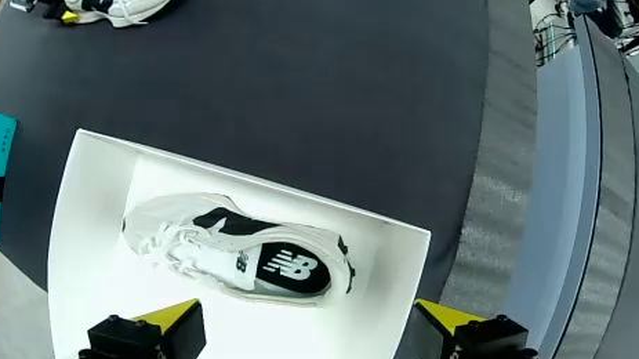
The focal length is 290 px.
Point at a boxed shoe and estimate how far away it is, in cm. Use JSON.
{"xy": [236, 249], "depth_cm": 28.5}
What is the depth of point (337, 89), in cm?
38.7
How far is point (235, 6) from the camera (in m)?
0.39
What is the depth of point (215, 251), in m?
0.29
